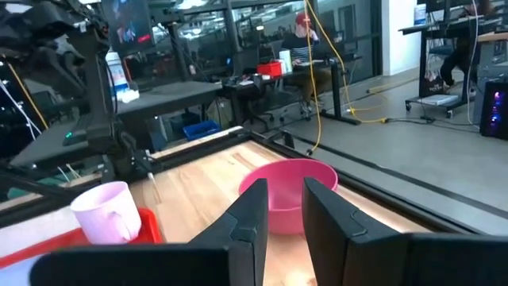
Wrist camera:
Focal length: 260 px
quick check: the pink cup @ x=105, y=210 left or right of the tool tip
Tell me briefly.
Going by the photo, left.
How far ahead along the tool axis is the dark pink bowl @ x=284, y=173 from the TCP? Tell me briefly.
31.6cm more.
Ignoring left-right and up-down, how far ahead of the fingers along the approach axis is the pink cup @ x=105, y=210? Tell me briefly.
About 23.6cm, forward only.
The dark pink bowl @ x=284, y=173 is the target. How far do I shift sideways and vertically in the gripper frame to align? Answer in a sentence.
Move the gripper 3.4cm right and 15.5cm down.
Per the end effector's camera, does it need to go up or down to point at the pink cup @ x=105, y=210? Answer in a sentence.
Go down.
